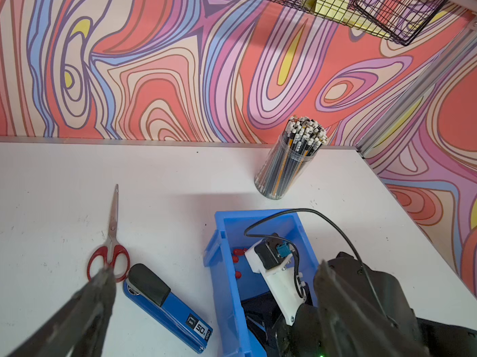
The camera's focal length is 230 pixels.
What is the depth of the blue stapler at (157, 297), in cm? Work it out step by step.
True size ≈ 14.3 cm
Edges: (128, 274), (208, 340)
Apparent size = sqrt((208 - 128)^2 + (340 - 274)^2) = 104 px
Distance from the camera = focal length * true size / apparent size = 230 * 14.3 / 104 = 31.6 cm
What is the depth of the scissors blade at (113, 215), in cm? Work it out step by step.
True size ≈ 10.2 cm
Edges: (112, 236), (116, 184)
Apparent size = sqrt((116 - 112)^2 + (236 - 184)^2) = 52 px
Distance from the camera = focal length * true size / apparent size = 230 * 10.2 / 52 = 45.1 cm
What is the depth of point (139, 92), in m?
0.511
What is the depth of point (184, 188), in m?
0.516
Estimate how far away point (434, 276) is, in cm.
52.9
